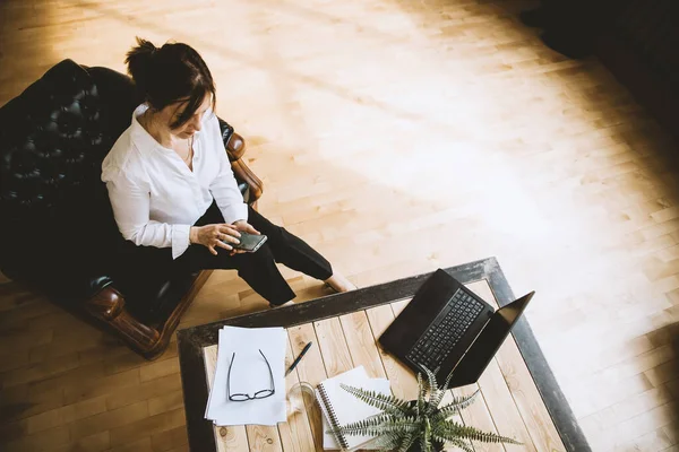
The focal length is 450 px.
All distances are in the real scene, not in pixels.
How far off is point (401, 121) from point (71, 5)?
2.37 m

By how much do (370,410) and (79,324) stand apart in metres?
1.45

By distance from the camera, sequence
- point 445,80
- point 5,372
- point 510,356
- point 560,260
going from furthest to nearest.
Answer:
point 445,80 > point 560,260 > point 5,372 > point 510,356

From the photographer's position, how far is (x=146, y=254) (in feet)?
5.38

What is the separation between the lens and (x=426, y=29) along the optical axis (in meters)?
3.11

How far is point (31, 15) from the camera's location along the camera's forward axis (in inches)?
117

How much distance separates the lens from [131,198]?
141 cm

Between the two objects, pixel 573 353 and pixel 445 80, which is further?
pixel 445 80

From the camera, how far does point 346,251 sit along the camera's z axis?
2283 mm

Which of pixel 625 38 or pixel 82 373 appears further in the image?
pixel 625 38

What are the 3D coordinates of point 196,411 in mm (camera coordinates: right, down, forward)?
(-403, 525, 1259)

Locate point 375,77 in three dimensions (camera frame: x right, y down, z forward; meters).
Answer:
(0.23, -0.96, 2.87)

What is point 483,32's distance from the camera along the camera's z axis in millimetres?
3154

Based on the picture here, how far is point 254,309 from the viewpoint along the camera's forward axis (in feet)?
6.89

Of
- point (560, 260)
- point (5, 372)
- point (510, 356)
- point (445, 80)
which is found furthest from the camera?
point (445, 80)

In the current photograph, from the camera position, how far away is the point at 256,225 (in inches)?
71.4

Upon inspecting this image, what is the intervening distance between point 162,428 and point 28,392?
589 millimetres

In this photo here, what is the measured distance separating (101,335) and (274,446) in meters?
1.17

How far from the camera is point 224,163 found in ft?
5.63

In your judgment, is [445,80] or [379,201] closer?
[379,201]

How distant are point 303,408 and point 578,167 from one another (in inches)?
87.2

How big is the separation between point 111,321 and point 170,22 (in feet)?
7.30

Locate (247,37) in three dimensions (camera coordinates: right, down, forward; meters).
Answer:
(-0.61, -1.24, 2.95)
